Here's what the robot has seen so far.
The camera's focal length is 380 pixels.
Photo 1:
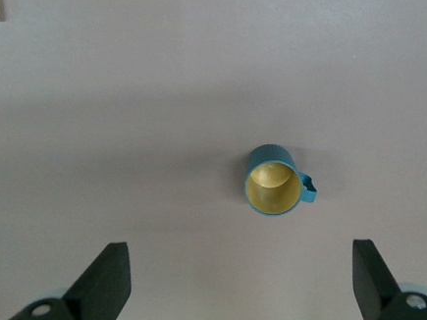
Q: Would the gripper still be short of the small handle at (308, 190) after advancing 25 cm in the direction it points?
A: yes
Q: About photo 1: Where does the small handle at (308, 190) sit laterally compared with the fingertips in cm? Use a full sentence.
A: The left-right offset of the small handle at (308, 190) with respect to the end effector is 7.6 cm right.
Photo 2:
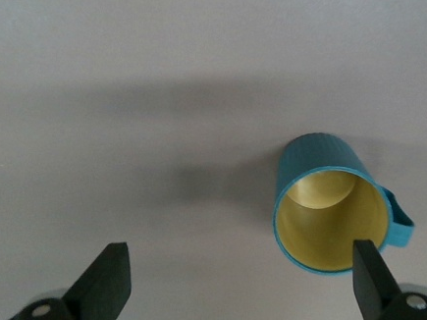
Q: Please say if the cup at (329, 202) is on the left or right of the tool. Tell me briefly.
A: Measured against the claw, the cup at (329, 202) lies right.
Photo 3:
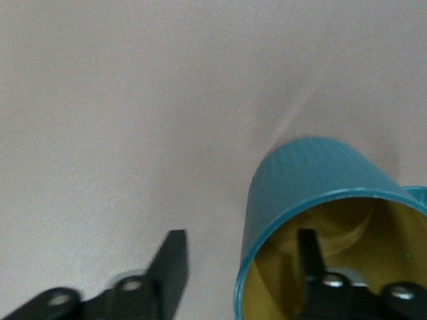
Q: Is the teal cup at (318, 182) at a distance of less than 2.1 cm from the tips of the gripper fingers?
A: no
